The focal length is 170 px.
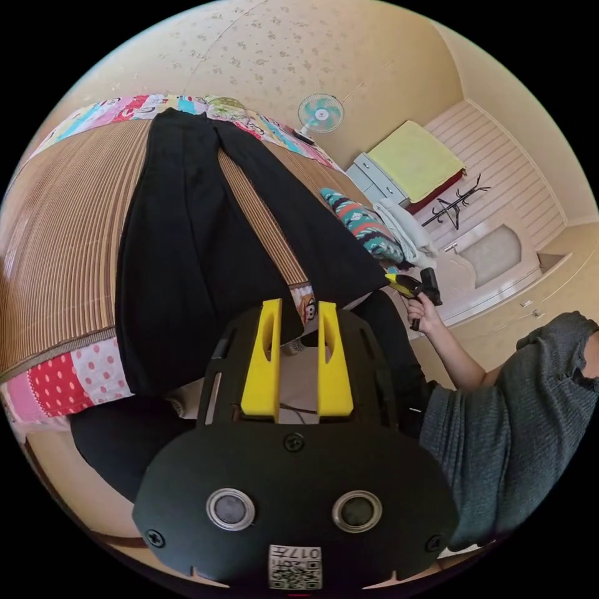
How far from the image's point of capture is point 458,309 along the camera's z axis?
2.120 metres

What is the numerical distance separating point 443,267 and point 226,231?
2.979m

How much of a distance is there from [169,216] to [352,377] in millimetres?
403

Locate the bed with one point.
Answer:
[60, 380]

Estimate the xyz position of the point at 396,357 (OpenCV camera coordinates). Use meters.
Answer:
(0.301, 0.164, 0.498)

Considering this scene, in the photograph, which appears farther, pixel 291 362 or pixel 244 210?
pixel 291 362

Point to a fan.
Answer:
(320,113)

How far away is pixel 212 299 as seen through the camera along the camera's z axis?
267mm

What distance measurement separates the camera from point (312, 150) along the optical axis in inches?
46.07

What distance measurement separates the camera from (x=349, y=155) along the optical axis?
76.87 inches

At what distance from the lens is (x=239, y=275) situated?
31.4 centimetres

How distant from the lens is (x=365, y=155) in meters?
1.878

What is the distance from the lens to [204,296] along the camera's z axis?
0.258 meters

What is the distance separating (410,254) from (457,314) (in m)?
2.364

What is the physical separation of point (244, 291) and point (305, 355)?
0.965 metres

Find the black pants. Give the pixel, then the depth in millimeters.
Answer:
(187, 249), 267 millimeters

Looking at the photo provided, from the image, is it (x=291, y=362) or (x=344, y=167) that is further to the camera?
(x=344, y=167)

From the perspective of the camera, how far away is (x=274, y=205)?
47.5 centimetres

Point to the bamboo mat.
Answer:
(62, 231)

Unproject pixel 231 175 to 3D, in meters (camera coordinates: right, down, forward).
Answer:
(-0.221, -0.412, 0.442)

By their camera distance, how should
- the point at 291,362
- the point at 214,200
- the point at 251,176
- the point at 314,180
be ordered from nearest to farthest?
the point at 214,200 < the point at 251,176 < the point at 314,180 < the point at 291,362
